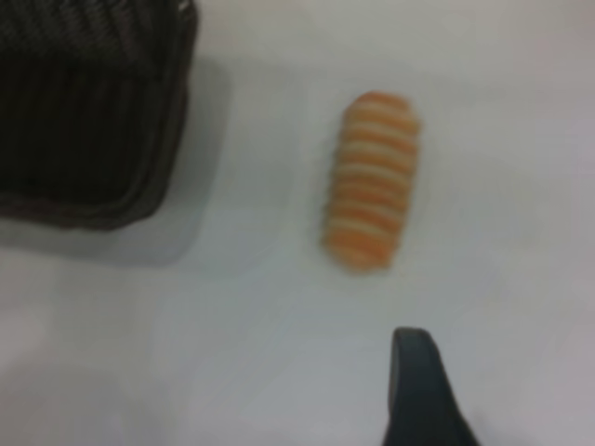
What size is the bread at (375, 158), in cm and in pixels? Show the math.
True size ≈ 14.4 cm
Endpoints: (354, 270), (388, 93)
Size in pixels = √((388 - 354)² + (270 - 93)²) = 180 px
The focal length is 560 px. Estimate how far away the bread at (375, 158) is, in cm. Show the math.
Depth = focal length · true size / size in pixels = 560 · 14.4 / 180 = 44.8 cm
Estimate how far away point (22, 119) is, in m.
0.489
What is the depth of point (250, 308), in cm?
42.7
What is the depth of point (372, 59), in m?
0.501
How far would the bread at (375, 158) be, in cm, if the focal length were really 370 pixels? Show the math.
Depth = focal length · true size / size in pixels = 370 · 14.4 / 180 = 29.6 cm
